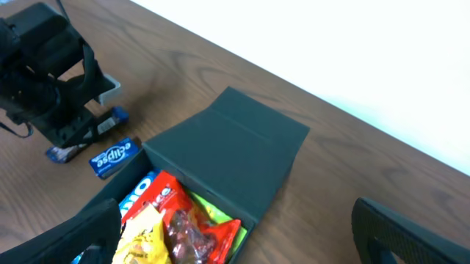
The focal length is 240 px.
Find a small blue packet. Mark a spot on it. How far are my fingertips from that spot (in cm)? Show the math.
Where the fingertips would meet: pixel (232, 218), depth ≈ 9.5 cm
Small blue packet: pixel (114, 155), depth ≈ 40.6 cm
Ahead = object depth − fingertip depth = 40.6 − 9.5 = 31.1 cm
Right of the fingertips ≈ -20.3 cm
Down from the fingertips ≈ 0.8 cm
Total distance = √(ahead² + right² + down²) = √(31.1² + (-20.3)² + 0.8²) = 37.1 cm
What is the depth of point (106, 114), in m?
0.431
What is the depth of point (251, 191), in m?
0.345
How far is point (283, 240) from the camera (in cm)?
36.7
